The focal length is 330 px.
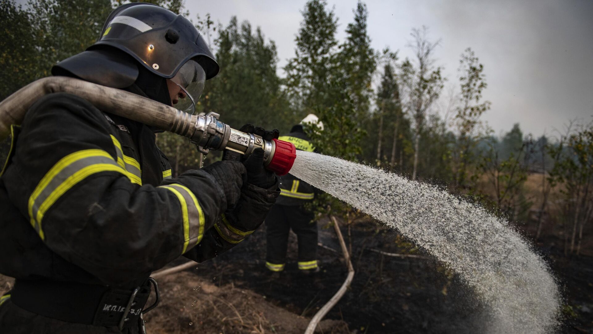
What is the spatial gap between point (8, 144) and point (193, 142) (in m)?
4.88

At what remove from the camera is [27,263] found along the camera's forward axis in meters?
1.20

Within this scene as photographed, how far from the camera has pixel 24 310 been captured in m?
1.28

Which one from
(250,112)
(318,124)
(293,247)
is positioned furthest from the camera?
(250,112)

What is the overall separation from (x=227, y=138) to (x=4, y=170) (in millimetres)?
886

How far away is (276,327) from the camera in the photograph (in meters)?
3.62

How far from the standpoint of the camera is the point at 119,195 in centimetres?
107

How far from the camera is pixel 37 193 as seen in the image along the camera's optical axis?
1.04 metres

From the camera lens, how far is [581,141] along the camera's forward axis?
6973mm

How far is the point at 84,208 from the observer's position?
1.01 metres

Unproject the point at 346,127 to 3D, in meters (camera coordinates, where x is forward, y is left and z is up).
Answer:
(4.70, -0.71, 0.56)

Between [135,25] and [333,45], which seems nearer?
[135,25]

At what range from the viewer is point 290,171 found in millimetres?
2332

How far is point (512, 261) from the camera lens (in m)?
3.63

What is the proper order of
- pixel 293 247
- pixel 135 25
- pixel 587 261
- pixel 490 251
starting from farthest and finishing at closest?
pixel 587 261 → pixel 293 247 → pixel 490 251 → pixel 135 25

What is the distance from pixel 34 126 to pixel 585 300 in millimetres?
7200

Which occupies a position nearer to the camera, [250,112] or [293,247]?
[293,247]

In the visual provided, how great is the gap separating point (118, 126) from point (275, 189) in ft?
2.88

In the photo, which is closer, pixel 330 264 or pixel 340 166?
pixel 340 166

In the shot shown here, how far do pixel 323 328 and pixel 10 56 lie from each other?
615cm

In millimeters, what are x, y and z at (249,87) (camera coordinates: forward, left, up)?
(11727, 1659, 2830)

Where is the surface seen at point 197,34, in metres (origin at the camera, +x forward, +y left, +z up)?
(1.90, 0.57, 0.76)

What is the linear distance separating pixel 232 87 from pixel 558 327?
9793 mm
